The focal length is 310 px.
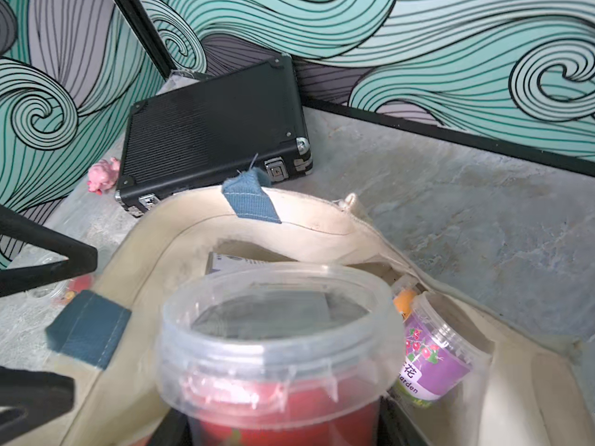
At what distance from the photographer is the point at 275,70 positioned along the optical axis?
52.2 centimetres

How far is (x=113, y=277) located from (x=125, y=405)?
0.083 metres

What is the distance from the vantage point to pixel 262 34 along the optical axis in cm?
53.8

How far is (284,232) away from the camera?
23.8 cm

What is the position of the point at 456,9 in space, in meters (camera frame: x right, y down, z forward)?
(0.180, -0.225, 0.372)

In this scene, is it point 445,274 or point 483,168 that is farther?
point 483,168

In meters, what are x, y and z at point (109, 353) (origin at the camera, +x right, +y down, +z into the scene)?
(-0.124, 0.080, 0.201)

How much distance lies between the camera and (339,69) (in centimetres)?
51.1

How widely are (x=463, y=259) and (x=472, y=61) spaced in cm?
22.9

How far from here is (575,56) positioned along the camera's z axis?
13.65 inches

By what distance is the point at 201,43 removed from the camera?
0.628 m

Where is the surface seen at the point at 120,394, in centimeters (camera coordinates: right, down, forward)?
(-12.1, 10.9, 20.8)

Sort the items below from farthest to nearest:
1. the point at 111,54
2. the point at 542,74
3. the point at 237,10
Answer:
1. the point at 111,54
2. the point at 237,10
3. the point at 542,74

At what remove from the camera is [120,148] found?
2.008 ft

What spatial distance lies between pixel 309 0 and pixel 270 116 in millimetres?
154

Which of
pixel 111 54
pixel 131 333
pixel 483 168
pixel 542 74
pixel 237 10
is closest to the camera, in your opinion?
pixel 131 333

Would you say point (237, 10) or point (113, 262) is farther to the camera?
point (237, 10)

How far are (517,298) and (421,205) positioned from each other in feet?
0.483

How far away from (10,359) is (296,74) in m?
0.602

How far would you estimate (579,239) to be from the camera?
0.370 metres

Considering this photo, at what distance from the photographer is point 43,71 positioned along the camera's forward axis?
54.9 centimetres

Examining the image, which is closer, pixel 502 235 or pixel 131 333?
pixel 131 333

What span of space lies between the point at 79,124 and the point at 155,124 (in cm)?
21.6
